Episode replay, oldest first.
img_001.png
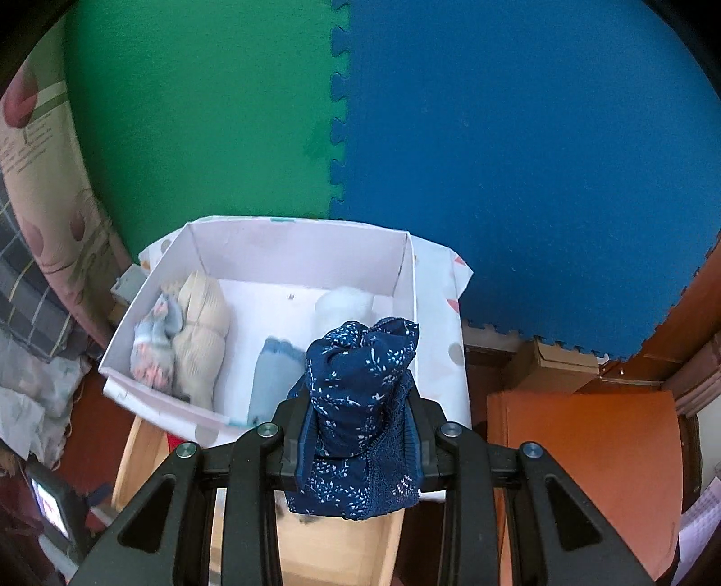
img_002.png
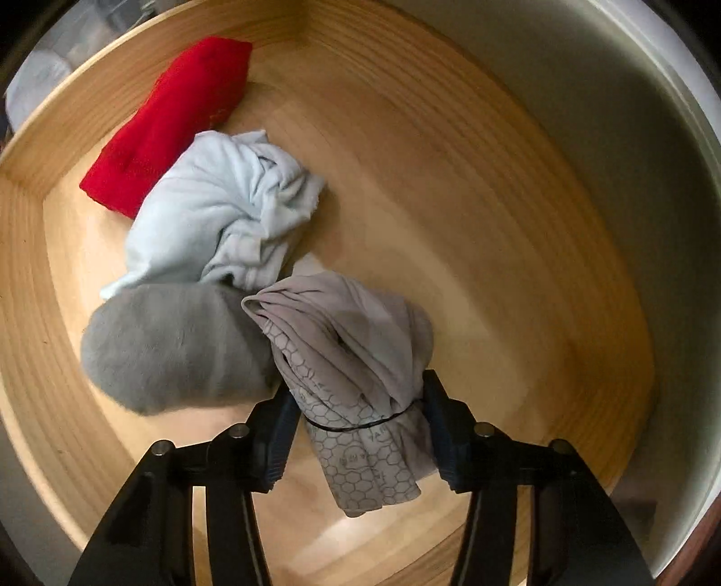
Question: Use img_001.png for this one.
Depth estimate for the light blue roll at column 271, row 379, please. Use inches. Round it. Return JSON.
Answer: {"estimate_in": 10}

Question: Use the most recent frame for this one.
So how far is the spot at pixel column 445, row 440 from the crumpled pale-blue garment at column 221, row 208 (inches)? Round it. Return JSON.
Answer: {"estimate_in": 5}

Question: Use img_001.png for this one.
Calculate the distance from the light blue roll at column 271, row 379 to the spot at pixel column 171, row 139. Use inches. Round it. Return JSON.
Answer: {"estimate_in": 20}

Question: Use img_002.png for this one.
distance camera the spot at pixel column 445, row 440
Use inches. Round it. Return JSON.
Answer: {"estimate_in": 3}

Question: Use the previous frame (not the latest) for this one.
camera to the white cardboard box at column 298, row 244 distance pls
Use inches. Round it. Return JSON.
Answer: {"estimate_in": 13}

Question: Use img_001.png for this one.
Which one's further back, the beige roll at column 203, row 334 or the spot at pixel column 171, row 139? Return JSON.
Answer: {"estimate": "spot at pixel column 171, row 139"}

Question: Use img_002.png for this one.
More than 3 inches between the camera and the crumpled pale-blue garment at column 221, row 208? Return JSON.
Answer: {"estimate": true}

